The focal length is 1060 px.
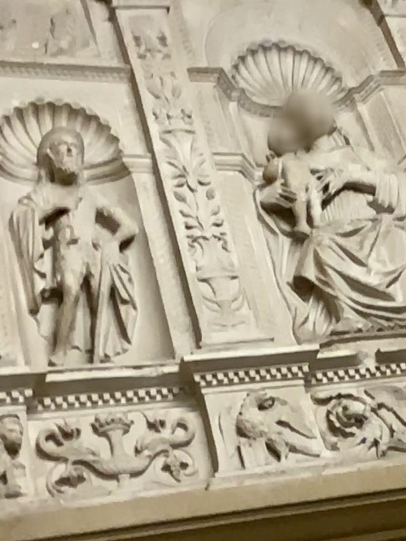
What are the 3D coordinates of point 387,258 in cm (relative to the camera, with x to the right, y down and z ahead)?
(44, -3, 250)

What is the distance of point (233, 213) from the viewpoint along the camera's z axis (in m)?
2.49

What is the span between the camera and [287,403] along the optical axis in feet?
7.09

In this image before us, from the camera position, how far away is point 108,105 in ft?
8.66

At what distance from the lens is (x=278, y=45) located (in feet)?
9.73

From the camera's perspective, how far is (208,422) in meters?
2.10

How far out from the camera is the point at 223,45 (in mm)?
2903

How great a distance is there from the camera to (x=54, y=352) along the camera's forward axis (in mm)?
2186

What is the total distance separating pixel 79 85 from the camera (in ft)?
8.75

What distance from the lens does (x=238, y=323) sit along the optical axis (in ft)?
7.52
